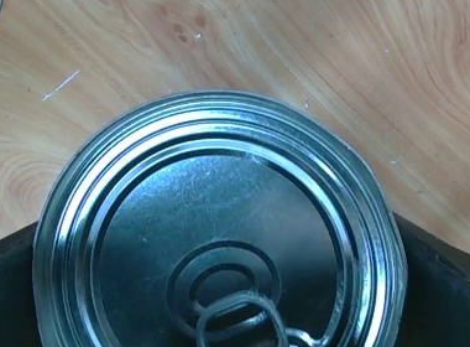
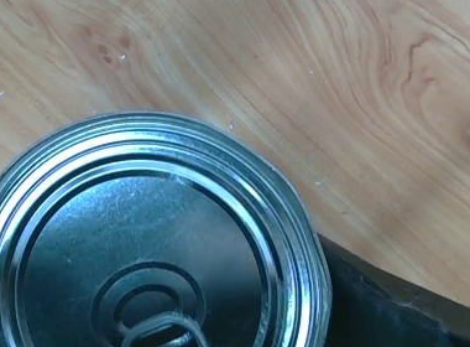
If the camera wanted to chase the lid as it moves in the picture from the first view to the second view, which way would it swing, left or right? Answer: left
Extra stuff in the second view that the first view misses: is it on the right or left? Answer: right
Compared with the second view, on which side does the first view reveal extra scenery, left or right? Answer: left
